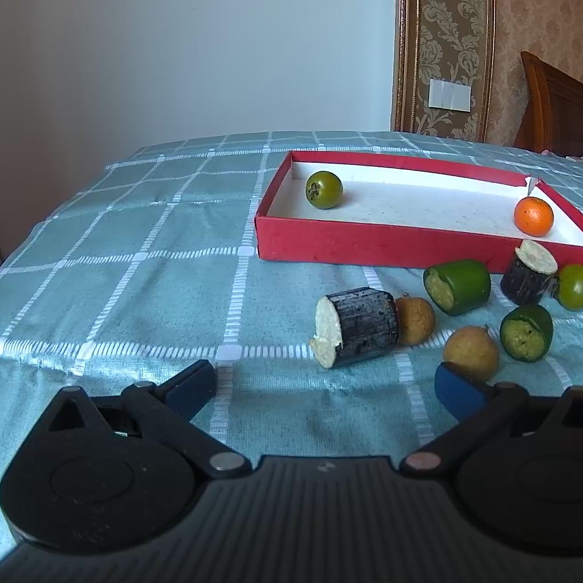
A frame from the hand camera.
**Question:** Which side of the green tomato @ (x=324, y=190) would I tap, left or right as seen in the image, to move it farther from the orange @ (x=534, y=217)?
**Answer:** Right.

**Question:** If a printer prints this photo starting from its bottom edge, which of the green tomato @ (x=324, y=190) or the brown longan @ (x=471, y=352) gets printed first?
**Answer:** The brown longan.

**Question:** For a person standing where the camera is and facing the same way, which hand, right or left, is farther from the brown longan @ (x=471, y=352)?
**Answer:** Left.

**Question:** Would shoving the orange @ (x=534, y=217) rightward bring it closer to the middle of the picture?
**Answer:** No.

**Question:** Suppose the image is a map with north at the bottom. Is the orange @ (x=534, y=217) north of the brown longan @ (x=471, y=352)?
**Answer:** No.

